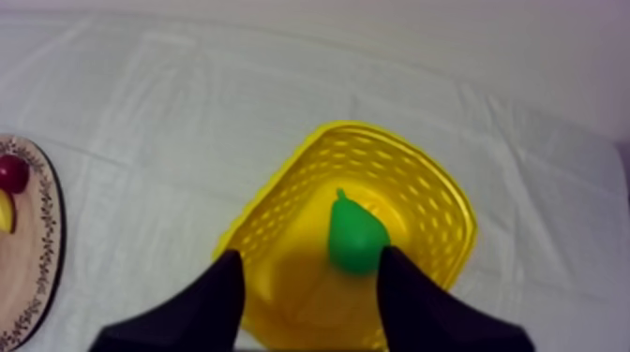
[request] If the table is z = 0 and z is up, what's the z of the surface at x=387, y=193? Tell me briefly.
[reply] Its height is 1.5 centimeters.
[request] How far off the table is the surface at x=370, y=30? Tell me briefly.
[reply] Its height is 2.8 centimeters.
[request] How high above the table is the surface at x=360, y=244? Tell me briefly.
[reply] Its height is 3.9 centimeters.
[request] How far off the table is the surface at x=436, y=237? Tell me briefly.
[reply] It's 4.4 centimeters up.
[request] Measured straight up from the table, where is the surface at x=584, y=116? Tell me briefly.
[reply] It's 1.8 centimeters up.
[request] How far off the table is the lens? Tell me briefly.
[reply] The camera is at 37.5 centimeters.
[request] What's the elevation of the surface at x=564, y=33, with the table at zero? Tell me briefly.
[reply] It's 13.2 centimeters up.
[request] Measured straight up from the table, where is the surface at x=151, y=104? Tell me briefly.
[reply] It's 0.0 centimeters up.
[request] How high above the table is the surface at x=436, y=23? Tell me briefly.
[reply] Its height is 6.7 centimeters.
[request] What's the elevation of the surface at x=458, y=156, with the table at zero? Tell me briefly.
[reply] It's 0.0 centimeters up.
